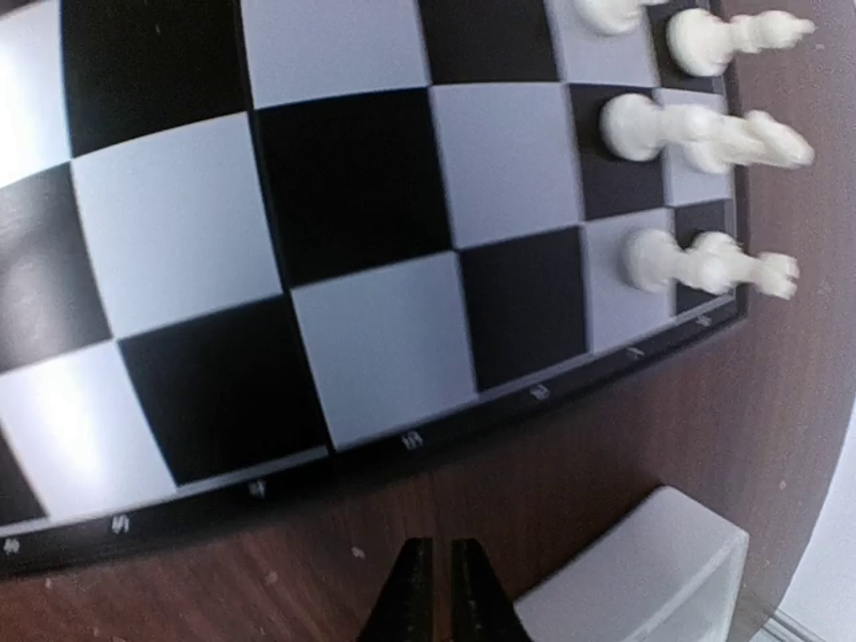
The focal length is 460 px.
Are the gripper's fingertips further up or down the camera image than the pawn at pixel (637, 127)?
down
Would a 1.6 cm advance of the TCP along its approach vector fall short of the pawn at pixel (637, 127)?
yes
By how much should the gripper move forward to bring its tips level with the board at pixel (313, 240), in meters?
0.010 m
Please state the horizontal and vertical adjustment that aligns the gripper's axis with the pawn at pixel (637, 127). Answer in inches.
right by 1.7 in, then up by 3.6 in
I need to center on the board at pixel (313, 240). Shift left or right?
left
